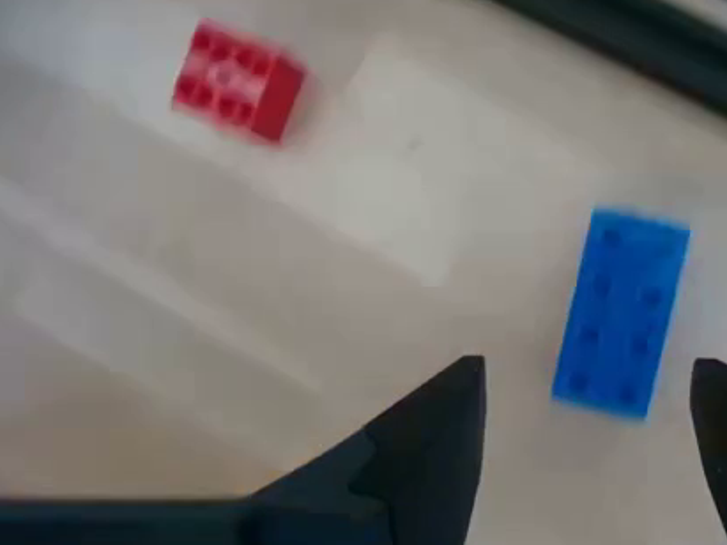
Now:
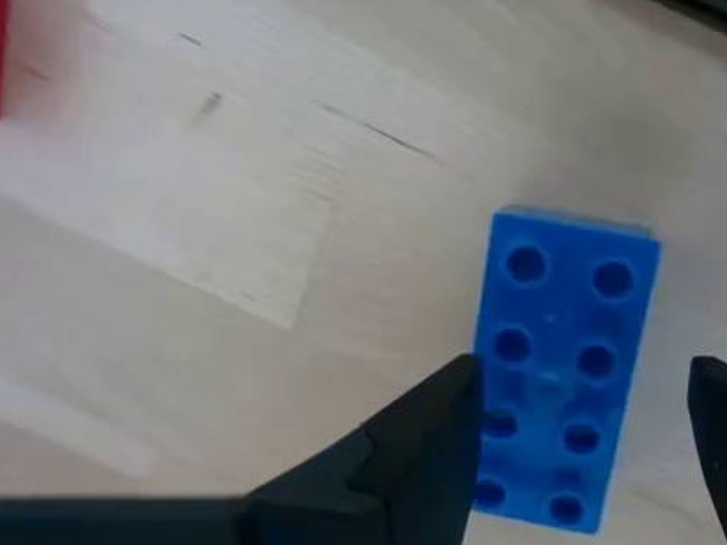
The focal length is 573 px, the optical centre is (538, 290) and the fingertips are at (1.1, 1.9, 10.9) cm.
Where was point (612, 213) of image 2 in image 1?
[662, 212]
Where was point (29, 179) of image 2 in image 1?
[290, 188]
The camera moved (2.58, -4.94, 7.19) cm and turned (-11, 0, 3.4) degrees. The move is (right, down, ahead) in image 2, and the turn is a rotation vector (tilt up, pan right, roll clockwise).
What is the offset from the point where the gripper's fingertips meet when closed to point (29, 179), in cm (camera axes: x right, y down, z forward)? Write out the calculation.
Same point in image 1: (290, 188)
Lens distortion: small
Corrected for the turn = (290, 188) rotated by (11, 0, -3.4) degrees = (268, 85)
Shift in x = 268 - 29 = 239 px
Pixels from centre = 268 - 538 = -270 px
Depth = (focal length * move right - pixels from centre * move ahead) / shift = (573 * 2.58 - (-270) * 7.19) / 239 = (1478.34 - (-1941.3)) / 239 = 3419.64 / 239 = 14.3 cm
Right of the camera ≈ -12.9 cm
Down from the camera ≈ -2.8 cm
From the fingertips = (right, down, depth) - fingertips = (-12.9, -2.8, 14.3) - (1.1, 1.9, 10.9) = (-14.0, -4.7, 3.4) cm
Would the fingertips close on that exact spot? no
